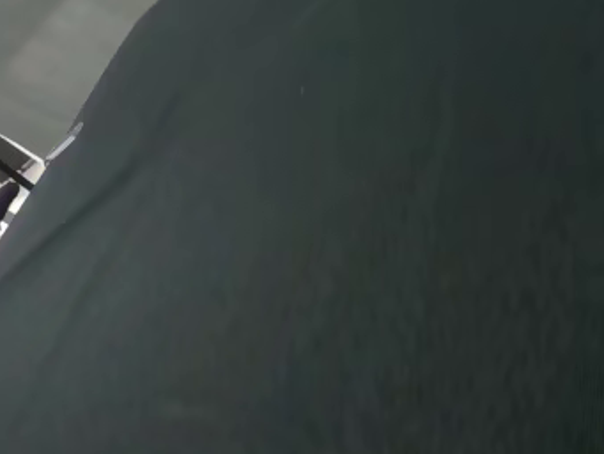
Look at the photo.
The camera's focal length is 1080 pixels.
<question>what depth is point (176, 133) at
(in inches)</question>
<answer>20.8 in</answer>
<question>Looking at this photo, is point (356, 7) or point (555, 247) farther from where the picture was taken?</question>
<answer>point (356, 7)</answer>
<question>What's the straight distance from point (356, 7) over to point (463, 330) (inches)?</question>
<answer>9.0 in</answer>
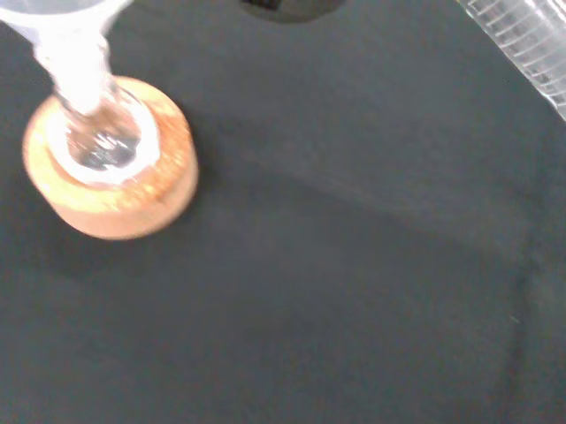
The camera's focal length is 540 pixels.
<question>what depth is point (443, 111) at
(in inches)</question>
<answer>13.3 in</answer>
<question>Looking at this photo, is point (341, 125) or point (158, 353) farther from where the picture was taken?</question>
<answer>point (341, 125)</answer>
<question>What's the straight distance from point (341, 125) over to point (158, 353) (inches)?</question>
<answer>6.6 in</answer>
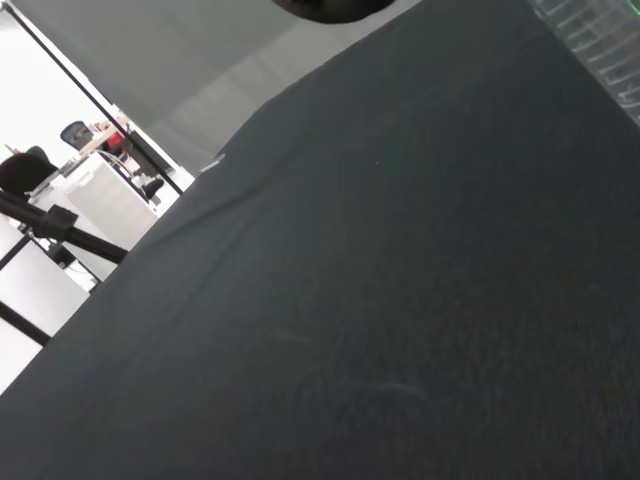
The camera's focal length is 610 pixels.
<question>what depth is point (621, 361) at
(in inches)</question>
<answer>6.4 in</answer>
<question>Looking at this photo, is point (370, 131) or point (569, 304) farther from where the picture was taken?</question>
<answer>point (370, 131)</answer>
<question>What's the straight distance from point (375, 180) over to point (569, 304) (inches)?</question>
<answer>7.9 in</answer>
